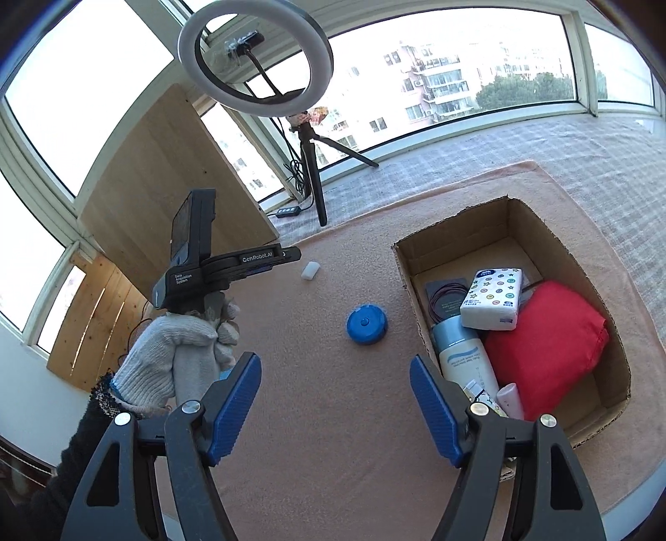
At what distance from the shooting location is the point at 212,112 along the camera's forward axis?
0.426 meters

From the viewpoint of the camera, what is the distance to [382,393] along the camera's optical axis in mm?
259

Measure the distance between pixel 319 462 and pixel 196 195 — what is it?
0.315 m

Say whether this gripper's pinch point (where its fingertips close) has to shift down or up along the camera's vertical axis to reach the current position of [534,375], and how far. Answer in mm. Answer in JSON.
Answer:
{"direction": "down", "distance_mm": 31}

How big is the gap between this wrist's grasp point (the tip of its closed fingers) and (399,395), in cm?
15.7

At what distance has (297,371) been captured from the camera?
1.070ft

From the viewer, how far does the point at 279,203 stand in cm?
60.9

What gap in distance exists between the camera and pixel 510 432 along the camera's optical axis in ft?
0.192

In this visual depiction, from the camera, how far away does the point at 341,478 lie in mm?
220

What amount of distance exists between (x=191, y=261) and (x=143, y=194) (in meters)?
0.444

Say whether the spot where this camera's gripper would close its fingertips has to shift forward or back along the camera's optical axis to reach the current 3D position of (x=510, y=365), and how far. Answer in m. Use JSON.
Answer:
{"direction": "forward", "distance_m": 0.044}

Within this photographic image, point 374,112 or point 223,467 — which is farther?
point 374,112

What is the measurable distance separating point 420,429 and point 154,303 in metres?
0.305

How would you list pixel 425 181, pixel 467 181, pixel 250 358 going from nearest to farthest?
pixel 250 358 → pixel 467 181 → pixel 425 181

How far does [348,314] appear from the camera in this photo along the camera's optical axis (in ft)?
1.114

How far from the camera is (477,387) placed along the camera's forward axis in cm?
17.7

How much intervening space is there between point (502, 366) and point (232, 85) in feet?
2.000

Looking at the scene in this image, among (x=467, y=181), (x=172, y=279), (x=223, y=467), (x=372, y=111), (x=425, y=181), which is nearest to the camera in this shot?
(x=172, y=279)

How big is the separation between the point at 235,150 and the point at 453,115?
0.522 meters

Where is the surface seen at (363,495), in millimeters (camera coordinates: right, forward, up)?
(30, 199, -212)

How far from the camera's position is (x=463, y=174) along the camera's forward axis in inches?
15.32

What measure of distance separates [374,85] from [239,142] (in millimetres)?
330

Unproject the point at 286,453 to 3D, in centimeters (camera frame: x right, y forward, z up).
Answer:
(-5.9, 26.4, -20.1)

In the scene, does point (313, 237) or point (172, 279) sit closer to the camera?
point (172, 279)

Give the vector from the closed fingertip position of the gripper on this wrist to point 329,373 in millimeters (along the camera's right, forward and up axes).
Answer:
(-7, 174, -67)

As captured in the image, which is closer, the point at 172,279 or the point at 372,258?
the point at 172,279

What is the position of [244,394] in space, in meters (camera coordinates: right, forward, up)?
(-0.033, 0.086, -0.039)
